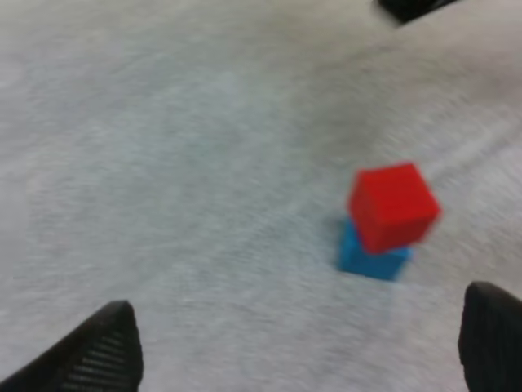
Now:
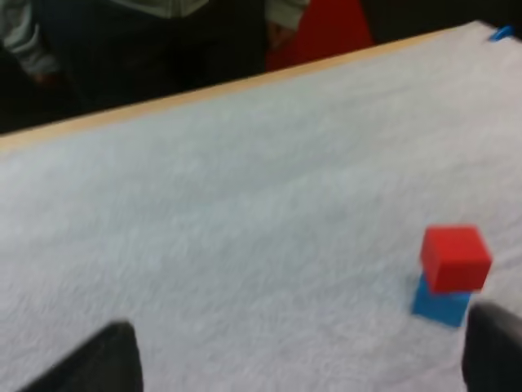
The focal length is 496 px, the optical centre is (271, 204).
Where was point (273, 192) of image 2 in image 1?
[136, 112]
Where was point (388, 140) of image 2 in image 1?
[272, 24]
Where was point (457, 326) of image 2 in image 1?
[390, 279]
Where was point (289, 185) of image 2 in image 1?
[156, 100]
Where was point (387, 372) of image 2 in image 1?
[327, 356]
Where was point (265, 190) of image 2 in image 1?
[124, 110]
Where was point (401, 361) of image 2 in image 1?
[339, 337]
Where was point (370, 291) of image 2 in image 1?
[288, 246]
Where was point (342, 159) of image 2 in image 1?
[220, 56]
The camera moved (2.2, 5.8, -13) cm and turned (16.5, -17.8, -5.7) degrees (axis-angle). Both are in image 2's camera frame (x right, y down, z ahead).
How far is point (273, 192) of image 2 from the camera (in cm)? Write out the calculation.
In image 1: (136, 112)
Lens distortion: small
Corrected for the turn = (136, 112) rotated by (-16.5, 17.8, 5.7) degrees = (297, 253)
Disparity in y = 253 - 192 = 61 px
Pixels from centre = 253 - 204 = 49 px
Depth = (focal length * move down - pixels from centre * move ahead) / disparity = (496 * 5.8 - 49 * (-13)) / 61 = (2876.8 - (-637)) / 61 = 3513.8 / 61 = 57.6 cm
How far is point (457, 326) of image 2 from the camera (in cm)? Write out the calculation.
In image 1: (390, 279)
Lens distortion: small
Corrected for the turn = (390, 279) rotated by (-16.5, 17.8, 5.7) degrees = (578, 485)
Disparity in y = 485 - 326 = 159 px
Pixels from centre = 485 - 204 = 281 px
Depth = (focal length * move down - pixels from centre * move ahead) / disparity = (496 * 5.8 - 281 * (-13)) / 159 = (2876.8 - (-3653)) / 159 = 6529.8 / 159 = 41.1 cm
